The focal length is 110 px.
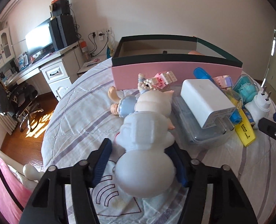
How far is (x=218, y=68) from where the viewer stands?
162mm

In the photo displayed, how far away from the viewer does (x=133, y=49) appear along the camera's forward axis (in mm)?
340

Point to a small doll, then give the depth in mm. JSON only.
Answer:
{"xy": [122, 104], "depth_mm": 133}

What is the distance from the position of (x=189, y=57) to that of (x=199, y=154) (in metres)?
0.15

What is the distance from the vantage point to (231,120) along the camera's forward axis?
8.6cm

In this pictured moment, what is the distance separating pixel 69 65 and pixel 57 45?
0.983 ft

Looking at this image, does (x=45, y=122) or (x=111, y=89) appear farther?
(x=45, y=122)

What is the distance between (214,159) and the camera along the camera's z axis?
9.3cm

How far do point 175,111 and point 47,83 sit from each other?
207.8 cm

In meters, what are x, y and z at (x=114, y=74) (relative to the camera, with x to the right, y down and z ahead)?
(-0.038, -0.060, 0.171)

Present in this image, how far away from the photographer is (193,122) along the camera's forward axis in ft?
0.33

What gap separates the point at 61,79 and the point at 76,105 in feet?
3.13

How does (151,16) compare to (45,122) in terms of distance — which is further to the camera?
(45,122)

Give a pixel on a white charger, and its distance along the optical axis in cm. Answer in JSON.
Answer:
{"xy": [205, 102], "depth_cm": 8.1}

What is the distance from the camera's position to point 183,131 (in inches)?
4.43

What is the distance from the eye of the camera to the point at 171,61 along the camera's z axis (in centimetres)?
16.1

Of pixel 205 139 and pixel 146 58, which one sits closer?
pixel 205 139

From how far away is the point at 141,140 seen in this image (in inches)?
3.03

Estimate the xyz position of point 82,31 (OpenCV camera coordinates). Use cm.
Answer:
(-65.0, -94.7, 96.7)

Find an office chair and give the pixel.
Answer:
[21, 100]
